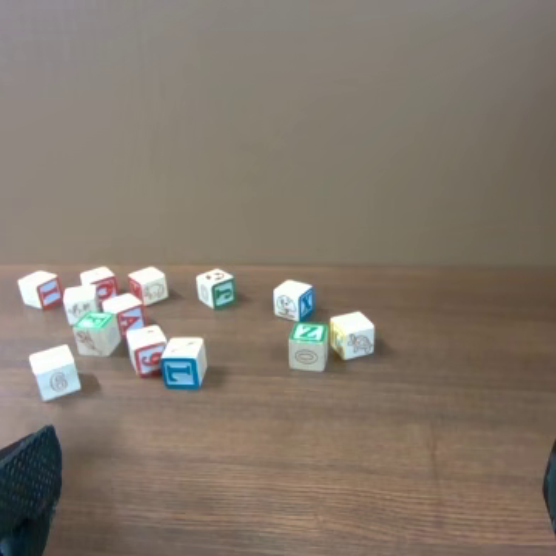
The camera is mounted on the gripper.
- Supposing the image were spun a quarter turn twice, would the pale cube near <53, 363> lie to the left or right of the blue-edged cube near <183, 357>?
A. left B. right
- B. right
- In which direction, leftward or rightward from the camera, would a sideways sweep of the blue-edged cube near <183, 357> bring it into contact with the pale cube near <53, 363>?
A. leftward B. rightward
- A. leftward
